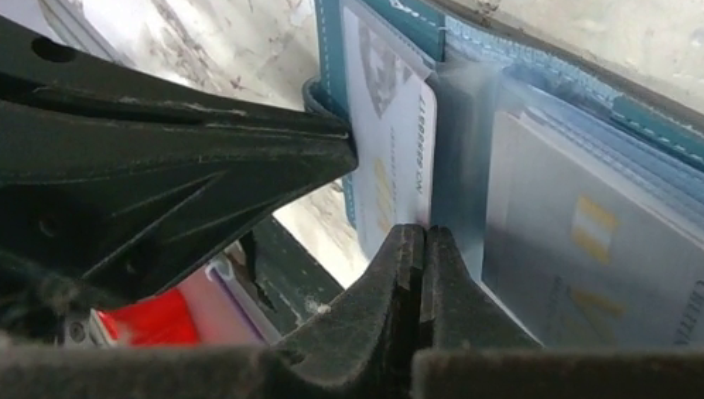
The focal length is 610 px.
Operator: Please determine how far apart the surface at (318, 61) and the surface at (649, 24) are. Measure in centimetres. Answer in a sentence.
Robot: They're about 12.1 cm apart.
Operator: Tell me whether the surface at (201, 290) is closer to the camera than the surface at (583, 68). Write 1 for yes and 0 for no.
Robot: 0
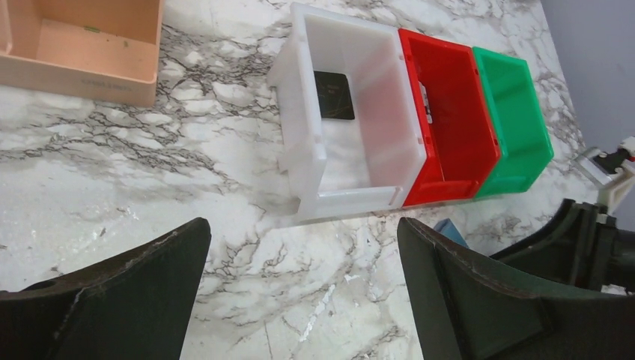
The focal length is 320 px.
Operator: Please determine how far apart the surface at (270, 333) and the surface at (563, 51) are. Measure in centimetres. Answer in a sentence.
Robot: They're about 84.2 cm apart.
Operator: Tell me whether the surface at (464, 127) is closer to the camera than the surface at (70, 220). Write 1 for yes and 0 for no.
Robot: 0
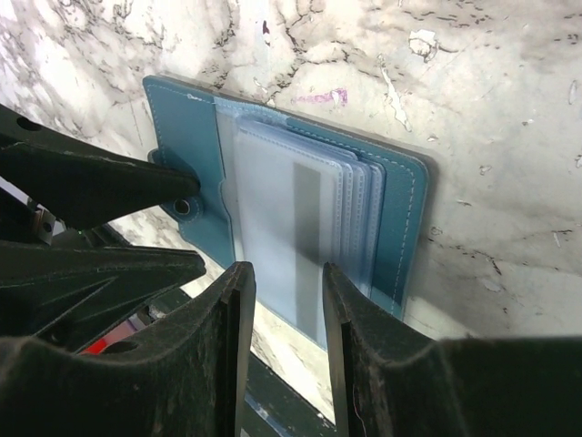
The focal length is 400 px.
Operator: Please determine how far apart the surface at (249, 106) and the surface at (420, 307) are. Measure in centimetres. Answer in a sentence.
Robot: They're about 10.2 cm apart.
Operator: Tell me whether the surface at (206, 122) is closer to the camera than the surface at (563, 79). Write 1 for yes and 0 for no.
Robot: 0
